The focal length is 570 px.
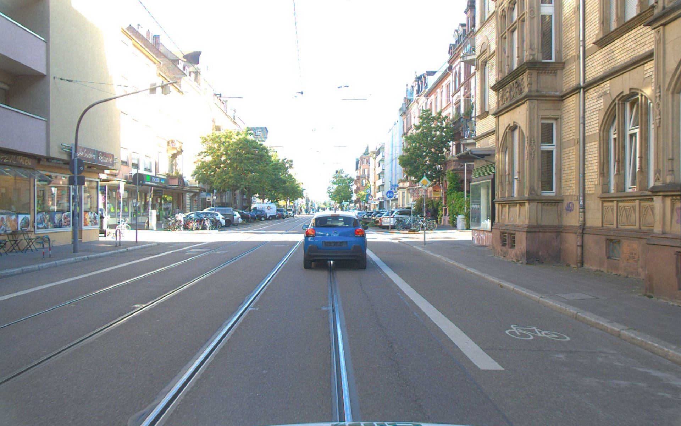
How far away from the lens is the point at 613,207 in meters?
13.9

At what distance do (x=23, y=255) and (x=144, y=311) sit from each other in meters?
12.9

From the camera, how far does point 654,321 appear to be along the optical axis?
25.9ft

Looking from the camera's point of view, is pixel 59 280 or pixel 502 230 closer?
pixel 59 280

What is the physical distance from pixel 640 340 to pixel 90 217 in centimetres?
2501

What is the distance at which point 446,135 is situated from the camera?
5332cm

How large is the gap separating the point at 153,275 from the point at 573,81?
478 inches

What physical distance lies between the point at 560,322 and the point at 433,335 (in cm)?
231

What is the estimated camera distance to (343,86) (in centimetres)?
2137

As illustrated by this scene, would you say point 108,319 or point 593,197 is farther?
point 593,197

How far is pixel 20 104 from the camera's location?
2127 centimetres

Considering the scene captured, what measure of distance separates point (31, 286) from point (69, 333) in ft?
19.1

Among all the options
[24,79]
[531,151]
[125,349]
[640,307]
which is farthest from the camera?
[24,79]

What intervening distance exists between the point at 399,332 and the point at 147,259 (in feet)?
43.2

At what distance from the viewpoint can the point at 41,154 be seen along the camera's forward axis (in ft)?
67.9

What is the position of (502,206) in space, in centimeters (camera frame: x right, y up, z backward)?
(522, 11, -1911)

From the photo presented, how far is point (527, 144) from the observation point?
16459 mm

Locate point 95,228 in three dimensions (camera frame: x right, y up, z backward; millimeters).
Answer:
(-11861, -829, -27083)

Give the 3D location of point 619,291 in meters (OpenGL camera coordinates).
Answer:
(5.08, -1.45, -10.65)

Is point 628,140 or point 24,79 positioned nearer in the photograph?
point 628,140

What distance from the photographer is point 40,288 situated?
38.4 ft

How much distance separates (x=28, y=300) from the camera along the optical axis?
10184mm

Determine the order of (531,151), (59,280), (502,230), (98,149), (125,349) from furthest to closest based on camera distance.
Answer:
(98,149), (502,230), (531,151), (59,280), (125,349)
